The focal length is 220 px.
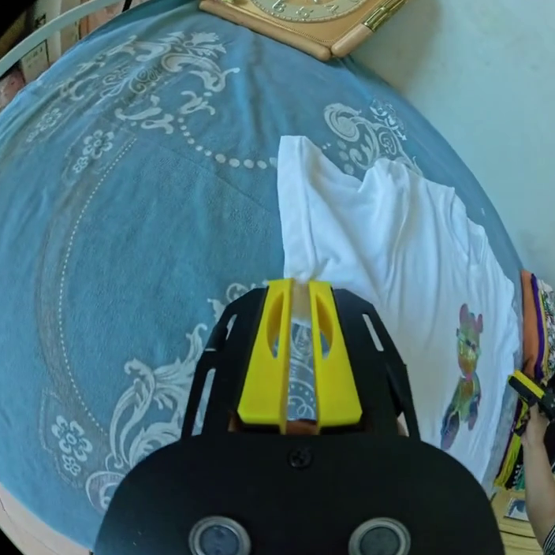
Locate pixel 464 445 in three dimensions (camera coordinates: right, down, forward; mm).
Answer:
(313, 284, 218)

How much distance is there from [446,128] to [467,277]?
391 millimetres

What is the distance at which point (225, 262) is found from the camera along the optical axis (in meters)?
0.165

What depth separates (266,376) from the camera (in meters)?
0.071

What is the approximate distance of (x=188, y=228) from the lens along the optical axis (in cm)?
16.1

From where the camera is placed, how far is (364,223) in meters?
0.223

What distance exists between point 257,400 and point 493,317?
51.0 cm

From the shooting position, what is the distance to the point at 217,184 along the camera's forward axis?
175mm

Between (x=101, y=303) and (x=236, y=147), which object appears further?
(x=236, y=147)

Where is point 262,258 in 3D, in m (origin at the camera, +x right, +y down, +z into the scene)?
(-0.012, -0.015, 0.177)

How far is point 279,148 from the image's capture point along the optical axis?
8.15 inches

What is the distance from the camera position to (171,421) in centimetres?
12.6

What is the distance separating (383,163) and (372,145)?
0.146ft

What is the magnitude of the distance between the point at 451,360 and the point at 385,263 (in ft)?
0.601

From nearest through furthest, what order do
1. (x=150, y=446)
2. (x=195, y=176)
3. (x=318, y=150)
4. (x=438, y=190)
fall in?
(x=150, y=446) → (x=195, y=176) → (x=318, y=150) → (x=438, y=190)

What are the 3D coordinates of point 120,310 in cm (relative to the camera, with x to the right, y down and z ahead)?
(-10.9, 2.1, 13.2)

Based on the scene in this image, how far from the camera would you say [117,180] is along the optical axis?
14.7cm

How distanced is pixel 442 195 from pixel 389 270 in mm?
207

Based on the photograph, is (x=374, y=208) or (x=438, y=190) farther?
(x=438, y=190)

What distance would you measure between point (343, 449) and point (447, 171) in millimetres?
515

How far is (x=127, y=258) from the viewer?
140 millimetres

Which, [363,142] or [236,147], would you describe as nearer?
[236,147]

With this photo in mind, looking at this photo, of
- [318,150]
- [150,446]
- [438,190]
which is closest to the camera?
[150,446]
